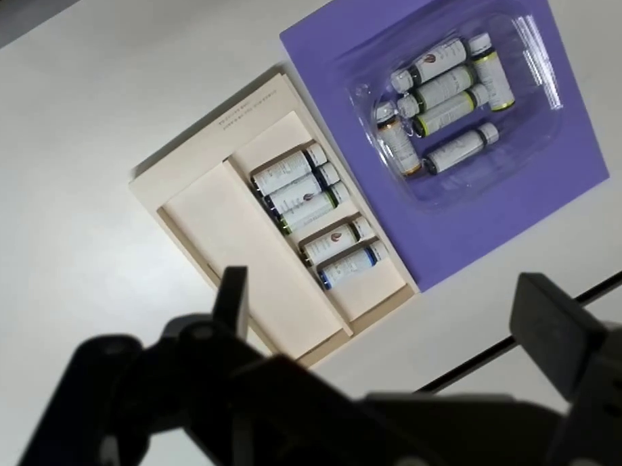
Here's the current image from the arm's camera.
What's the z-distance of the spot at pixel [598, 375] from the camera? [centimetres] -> It's about 9.7cm away.
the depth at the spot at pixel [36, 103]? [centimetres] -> Around 46.3cm.
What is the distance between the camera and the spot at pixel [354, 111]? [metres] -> It's about 0.520m away.
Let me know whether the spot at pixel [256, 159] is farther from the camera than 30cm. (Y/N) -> Y
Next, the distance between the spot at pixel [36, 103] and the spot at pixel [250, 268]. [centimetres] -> They're about 26.6cm apart.
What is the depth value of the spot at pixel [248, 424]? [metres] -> It's 0.095m away.
